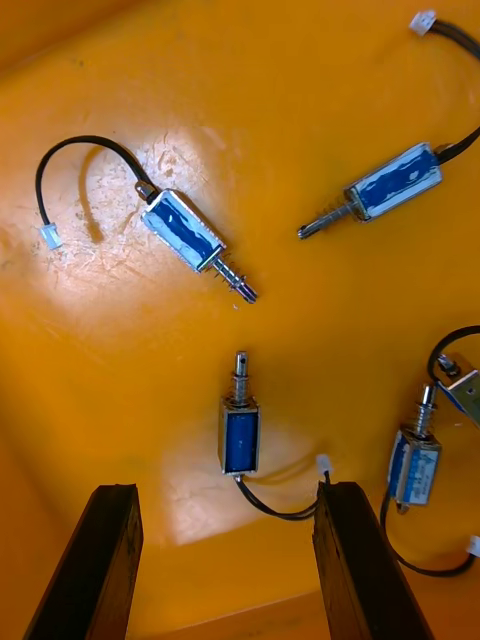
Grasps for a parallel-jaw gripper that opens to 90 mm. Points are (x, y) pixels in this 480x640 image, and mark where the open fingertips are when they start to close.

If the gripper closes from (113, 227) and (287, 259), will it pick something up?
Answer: Yes

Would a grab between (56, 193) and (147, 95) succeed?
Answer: No

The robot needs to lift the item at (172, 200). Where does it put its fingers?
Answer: [[167, 275], [234, 206]]

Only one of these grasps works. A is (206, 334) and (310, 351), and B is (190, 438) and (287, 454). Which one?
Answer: B

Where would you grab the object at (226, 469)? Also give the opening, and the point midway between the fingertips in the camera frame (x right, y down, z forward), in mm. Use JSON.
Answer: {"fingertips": [[197, 407], [286, 412]], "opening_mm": 39, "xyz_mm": [5, 43, 171]}

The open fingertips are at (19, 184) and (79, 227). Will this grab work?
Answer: No

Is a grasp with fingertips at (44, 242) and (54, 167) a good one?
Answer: No

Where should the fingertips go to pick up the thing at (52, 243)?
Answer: [[18, 210], [82, 201]]

